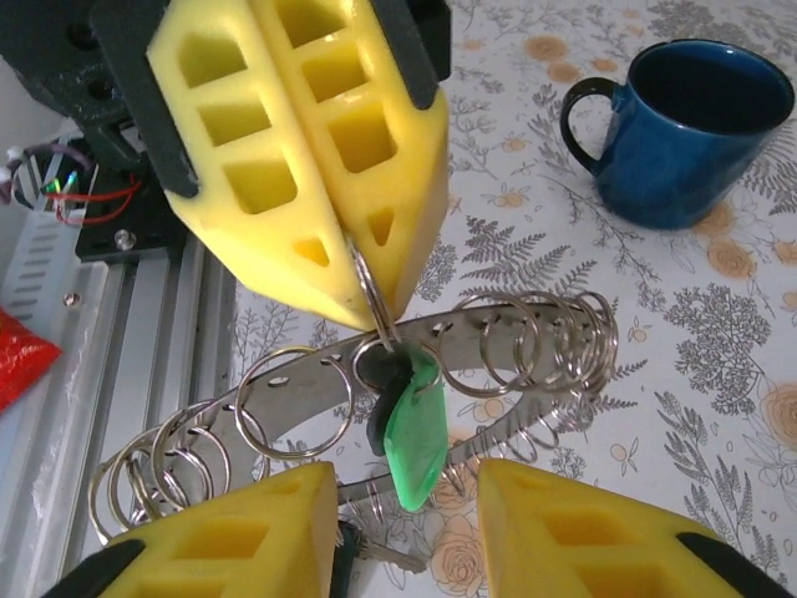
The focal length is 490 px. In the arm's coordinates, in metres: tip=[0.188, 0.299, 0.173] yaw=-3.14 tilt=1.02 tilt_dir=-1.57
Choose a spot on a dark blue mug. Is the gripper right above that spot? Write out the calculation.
Dark blue mug: at (699, 109)
Going straight down, the gripper lands at: (408, 562)
Offset right in the image ≈ 0.197 m
Offset up in the image ≈ 0.255 m
Image right, in the arm's axes = (cos(yaw), sin(yaw)) = (cos(-3.14), sin(-3.14)) = (-1.000, -0.002)
Image up, in the arm's axes = (-sin(yaw), cos(yaw)) = (0.002, -1.000)
Move = offset right × image right + offset up × image up = 0.197 × (-1.000, -0.002) + 0.255 × (0.002, -1.000) = (-0.196, -0.255) m
New position = tip + move = (0.188, 0.299) + (-0.196, -0.255) = (-0.008, 0.044) m
Distance to move = √((-0.196)² + (-0.255)²) = 0.322 m
Lined up (within 0.02 m)? 0.322 ≥ 0.02, so no
